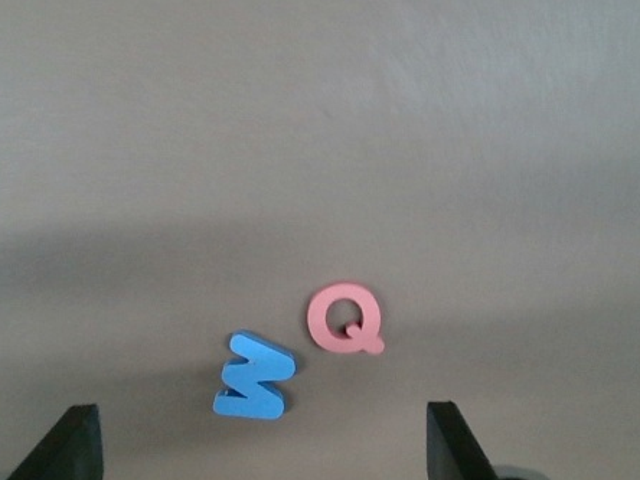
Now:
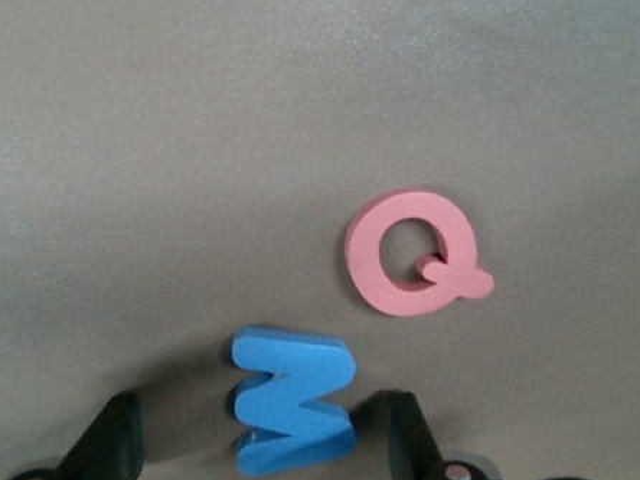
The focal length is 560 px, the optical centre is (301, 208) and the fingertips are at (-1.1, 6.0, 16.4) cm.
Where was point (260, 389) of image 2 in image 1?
[238, 366]
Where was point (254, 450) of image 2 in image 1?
[224, 400]
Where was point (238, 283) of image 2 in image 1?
[244, 304]
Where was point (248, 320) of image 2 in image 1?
[244, 326]
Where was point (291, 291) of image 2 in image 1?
[272, 319]
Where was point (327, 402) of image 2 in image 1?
[273, 386]
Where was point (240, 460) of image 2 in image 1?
[214, 403]
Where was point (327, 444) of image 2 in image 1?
[266, 409]
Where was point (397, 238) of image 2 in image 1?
[339, 307]
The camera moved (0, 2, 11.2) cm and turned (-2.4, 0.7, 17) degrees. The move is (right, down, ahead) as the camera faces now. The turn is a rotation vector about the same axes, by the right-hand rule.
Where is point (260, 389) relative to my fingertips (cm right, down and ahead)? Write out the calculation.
In image 1: (238, 366)
Lens distortion: small
With the camera's turn undone = (238, 366) rotated by (2.4, -0.7, -17) degrees = (277, 354)
Shift in y = 354 - 389 = -35 px
Pixels from centre = 354 - 208 = 146 px
Depth = (focal length * move down - pixels from centre * move ahead) / shift = (560 * 2 - 146 * 11.2) / (-35) = (1120 - 1635.2) / (-35) = -515.2 / (-35) = 14.7 cm
Right of the camera = (x - centre x) * depth / focal length = (260 - 301) * 14.7 / 560 = -1.1 cm
Down from the camera = (y - centre y) * depth / focal length = (389 - 208) * 14.7 / 560 = 4.8 cm
From the fingertips = (right, down, depth) - fingertips = (-1.1, 4.8, 14.7) - (-1.1, 6.0, 16.4) = (0.0, -1.2, -1.7) cm
Is that point where the fingertips would close? maybe
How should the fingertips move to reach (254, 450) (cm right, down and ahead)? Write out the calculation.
In image 1: (224, 400)
Lens distortion: small
With the camera's turn undone = (224, 400) rotated by (2.4, -0.7, -17) degrees = (274, 390)
Shift in y = 390 - 450 = -60 px
Pixels from centre = 390 - 208 = 182 px
Depth = (focal length * move down - pixels from centre * move ahead) / shift = (560 * 2 - 182 * 11.2) / (-60) = (1120 - 2038.4) / (-60) = -918.4 / (-60) = 15.3 cm
Right of the camera = (x - centre x) * depth / focal length = (254 - 301) * 15.3 / 560 = -1.3 cm
Down from the camera = (y - centre y) * depth / focal length = (450 - 208) * 15.3 / 560 = 6.6 cm
From the fingertips = (right, down, depth) - fingertips = (-1.3, 6.6, 15.3) - (-1.1, 6.0, 16.4) = (-0.2, 0.6, -1.1) cm
Is that point where the fingertips would close? yes
